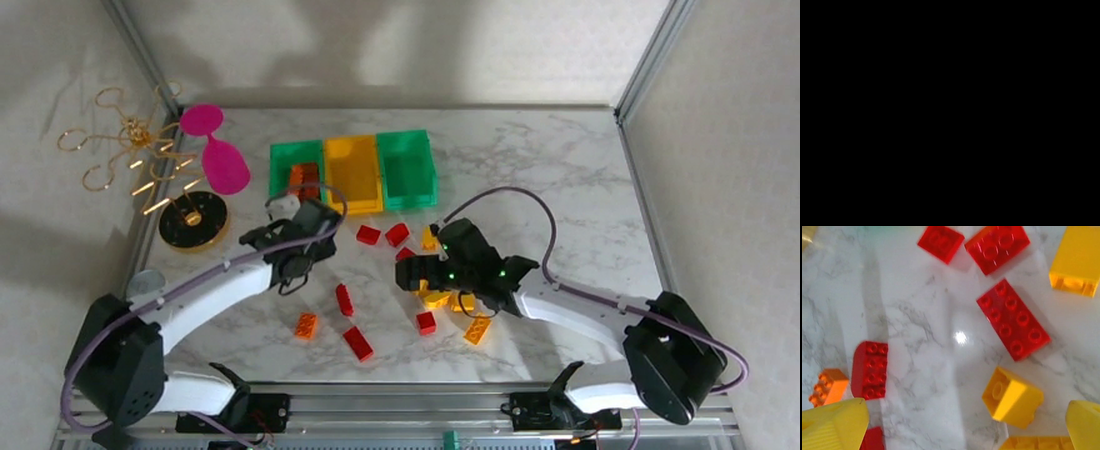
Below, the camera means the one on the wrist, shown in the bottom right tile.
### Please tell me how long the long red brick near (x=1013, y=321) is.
It's about 62 millimetres long.

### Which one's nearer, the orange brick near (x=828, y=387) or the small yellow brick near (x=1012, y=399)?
The small yellow brick is the nearer one.

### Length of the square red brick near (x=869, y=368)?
I'd put the square red brick near (x=869, y=368) at 62 millimetres.

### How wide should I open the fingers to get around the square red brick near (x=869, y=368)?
36 millimetres

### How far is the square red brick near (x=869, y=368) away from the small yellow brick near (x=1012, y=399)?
About 156 millimetres.

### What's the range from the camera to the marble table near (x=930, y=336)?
It's 217 millimetres away.

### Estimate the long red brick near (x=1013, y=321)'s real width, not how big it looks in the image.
Best guess: 30 millimetres.

